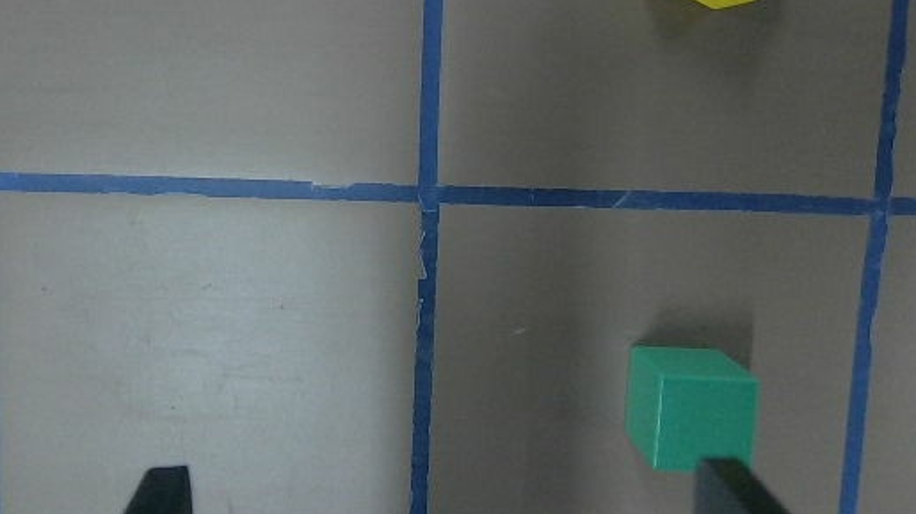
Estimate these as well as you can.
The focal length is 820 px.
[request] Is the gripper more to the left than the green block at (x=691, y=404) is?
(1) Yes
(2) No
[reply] (1) Yes
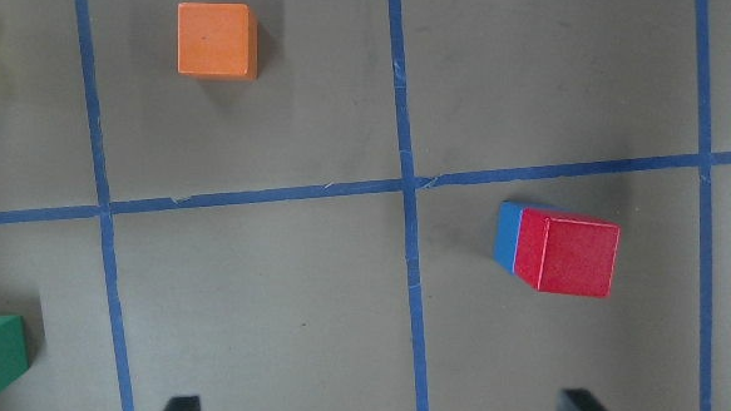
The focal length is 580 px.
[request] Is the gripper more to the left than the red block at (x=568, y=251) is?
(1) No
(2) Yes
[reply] (2) Yes
